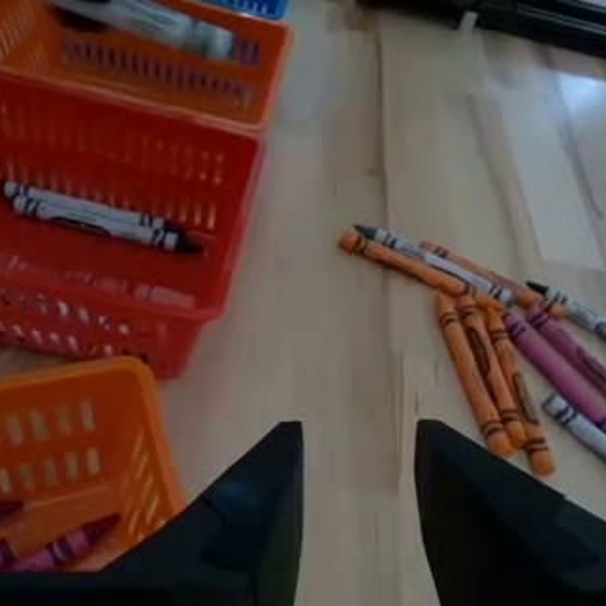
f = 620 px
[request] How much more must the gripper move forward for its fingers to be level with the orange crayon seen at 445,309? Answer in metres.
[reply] 0.194
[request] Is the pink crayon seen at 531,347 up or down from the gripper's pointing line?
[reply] down
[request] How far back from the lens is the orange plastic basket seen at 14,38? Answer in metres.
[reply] 0.321
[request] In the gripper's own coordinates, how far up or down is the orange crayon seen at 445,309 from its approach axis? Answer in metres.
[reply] down by 0.036
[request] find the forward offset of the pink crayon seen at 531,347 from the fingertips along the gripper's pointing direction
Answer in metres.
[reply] 0.184
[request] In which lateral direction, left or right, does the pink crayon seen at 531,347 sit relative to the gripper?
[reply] right
